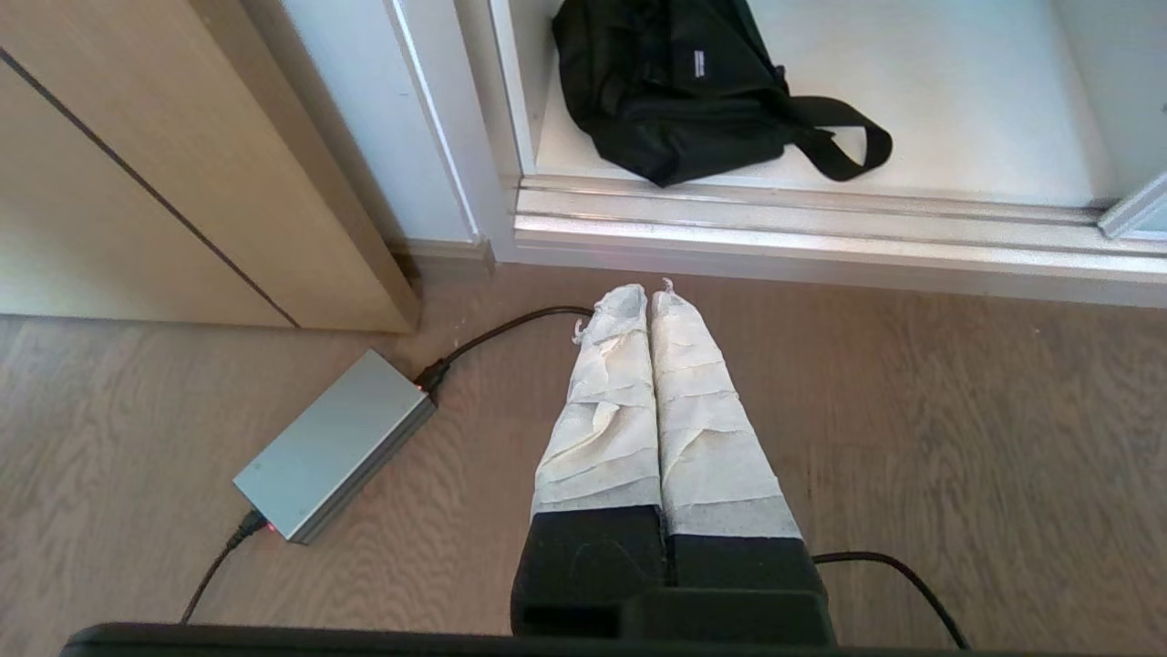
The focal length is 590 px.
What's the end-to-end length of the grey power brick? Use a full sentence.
The real-world length of the grey power brick comes to approximately 0.217 meters.
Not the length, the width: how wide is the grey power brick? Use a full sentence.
Measured across, the grey power brick comes to 0.113 meters.
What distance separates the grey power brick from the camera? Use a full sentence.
The picture puts the grey power brick at a depth of 0.684 meters.
